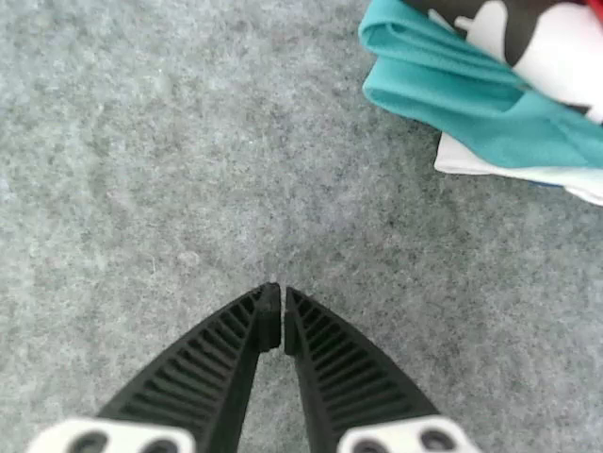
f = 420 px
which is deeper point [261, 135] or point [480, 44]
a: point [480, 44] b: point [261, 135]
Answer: b
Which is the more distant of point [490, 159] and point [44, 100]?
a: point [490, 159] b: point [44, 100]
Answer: b
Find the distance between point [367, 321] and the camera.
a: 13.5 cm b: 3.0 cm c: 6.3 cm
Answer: a
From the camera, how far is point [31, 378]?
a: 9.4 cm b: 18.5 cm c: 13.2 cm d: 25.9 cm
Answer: c
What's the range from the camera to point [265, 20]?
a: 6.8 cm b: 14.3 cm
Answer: b
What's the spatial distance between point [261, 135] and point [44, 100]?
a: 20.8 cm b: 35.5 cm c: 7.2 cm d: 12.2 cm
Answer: c
